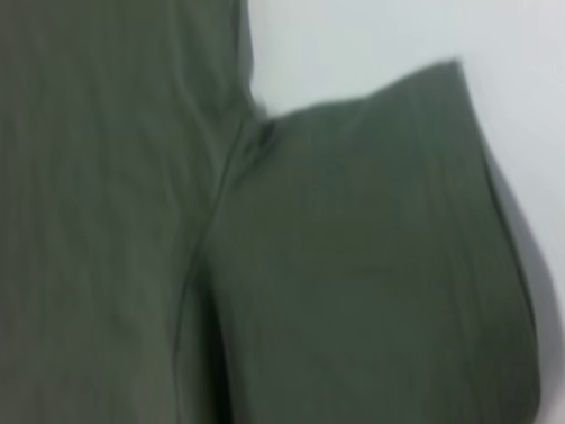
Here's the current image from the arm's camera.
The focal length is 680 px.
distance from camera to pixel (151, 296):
298mm
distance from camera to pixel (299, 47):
279mm
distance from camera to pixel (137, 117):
319mm
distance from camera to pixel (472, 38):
243mm
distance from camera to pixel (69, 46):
350mm
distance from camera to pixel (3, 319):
345mm
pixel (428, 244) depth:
240mm
